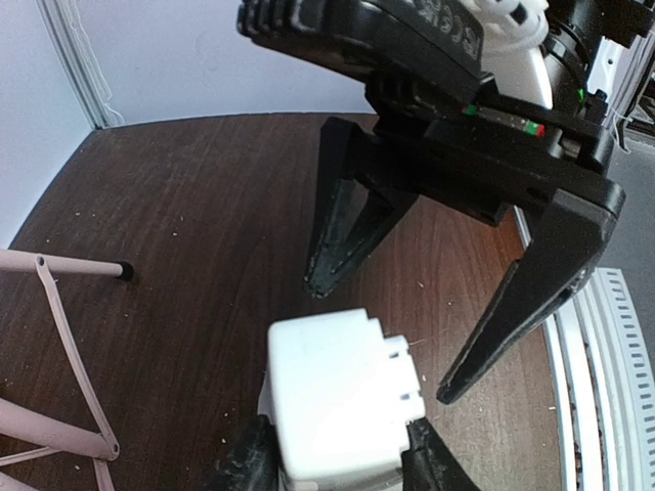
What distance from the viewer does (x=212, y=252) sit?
0.34 meters

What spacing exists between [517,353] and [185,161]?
0.46m

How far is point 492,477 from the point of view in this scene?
0.685ft

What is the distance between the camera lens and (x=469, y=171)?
0.11 meters

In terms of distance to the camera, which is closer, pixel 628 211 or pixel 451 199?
pixel 451 199

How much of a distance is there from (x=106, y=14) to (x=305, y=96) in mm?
398

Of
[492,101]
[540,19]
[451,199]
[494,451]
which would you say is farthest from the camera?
[494,451]

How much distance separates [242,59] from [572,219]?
561 millimetres

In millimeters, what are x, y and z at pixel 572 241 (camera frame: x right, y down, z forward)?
(64, -4, 79)

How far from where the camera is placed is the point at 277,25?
5.0 centimetres

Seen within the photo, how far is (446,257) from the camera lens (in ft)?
1.09

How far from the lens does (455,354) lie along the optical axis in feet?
0.89

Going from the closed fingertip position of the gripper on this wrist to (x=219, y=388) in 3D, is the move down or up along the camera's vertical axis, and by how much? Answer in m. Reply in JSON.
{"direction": "down", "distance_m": 0.056}

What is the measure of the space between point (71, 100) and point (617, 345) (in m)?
0.90

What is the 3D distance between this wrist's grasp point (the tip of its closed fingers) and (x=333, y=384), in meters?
0.03

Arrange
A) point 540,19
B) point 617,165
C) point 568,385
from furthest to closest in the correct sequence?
1. point 617,165
2. point 568,385
3. point 540,19

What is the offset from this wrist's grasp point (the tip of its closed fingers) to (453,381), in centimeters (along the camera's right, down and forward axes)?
(3.8, -1.1, 1.2)

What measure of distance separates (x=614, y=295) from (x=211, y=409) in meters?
0.42

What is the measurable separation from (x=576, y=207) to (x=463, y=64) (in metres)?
0.05

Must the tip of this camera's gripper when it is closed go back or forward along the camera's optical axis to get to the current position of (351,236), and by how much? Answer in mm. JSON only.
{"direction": "forward", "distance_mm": 72}

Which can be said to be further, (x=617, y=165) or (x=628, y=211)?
(x=617, y=165)

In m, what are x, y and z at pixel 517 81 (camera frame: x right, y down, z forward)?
(0.060, -0.057, 0.093)

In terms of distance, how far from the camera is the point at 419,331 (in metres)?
0.29

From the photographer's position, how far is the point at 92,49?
45.2cm

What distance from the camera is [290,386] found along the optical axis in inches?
2.80

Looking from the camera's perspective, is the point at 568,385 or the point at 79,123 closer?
the point at 568,385

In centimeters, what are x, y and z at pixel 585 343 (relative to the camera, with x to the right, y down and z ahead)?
(24.3, 8.5, 26.8)
